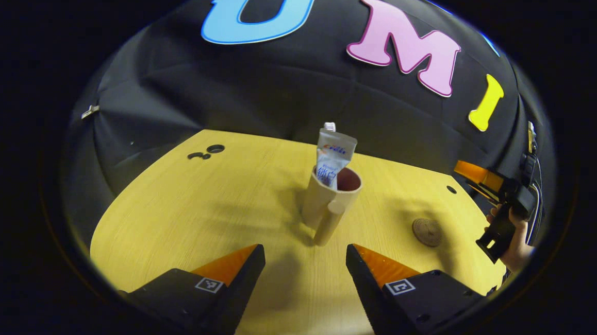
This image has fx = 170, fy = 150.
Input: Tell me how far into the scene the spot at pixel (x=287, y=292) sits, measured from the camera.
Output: Approx. 145 millimetres
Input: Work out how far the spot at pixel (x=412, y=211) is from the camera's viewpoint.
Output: Approx. 307 millimetres
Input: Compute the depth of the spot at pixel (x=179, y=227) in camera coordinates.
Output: Approx. 193 millimetres
